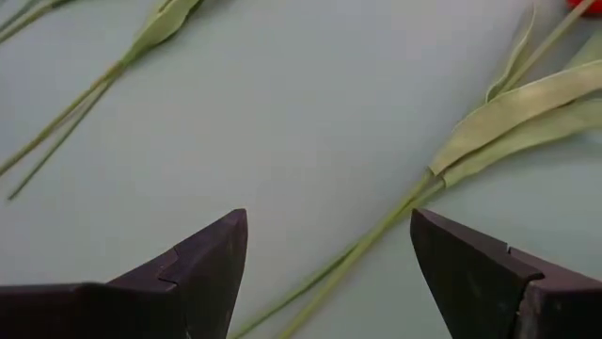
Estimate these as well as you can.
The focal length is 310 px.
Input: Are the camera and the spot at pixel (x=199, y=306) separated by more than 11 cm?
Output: no
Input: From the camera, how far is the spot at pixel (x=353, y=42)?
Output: It's roughly 20.6 cm from the lens.
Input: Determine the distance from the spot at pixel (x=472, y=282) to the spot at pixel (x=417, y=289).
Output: approx 8.5 cm
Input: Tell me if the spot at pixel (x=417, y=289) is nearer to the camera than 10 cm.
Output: no
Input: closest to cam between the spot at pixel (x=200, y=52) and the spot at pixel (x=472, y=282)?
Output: Looks like the spot at pixel (x=472, y=282).
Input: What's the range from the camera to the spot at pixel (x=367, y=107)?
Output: Close to 19.0 cm.
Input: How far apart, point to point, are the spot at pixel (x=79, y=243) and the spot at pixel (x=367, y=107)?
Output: I'd say 24.4 cm.
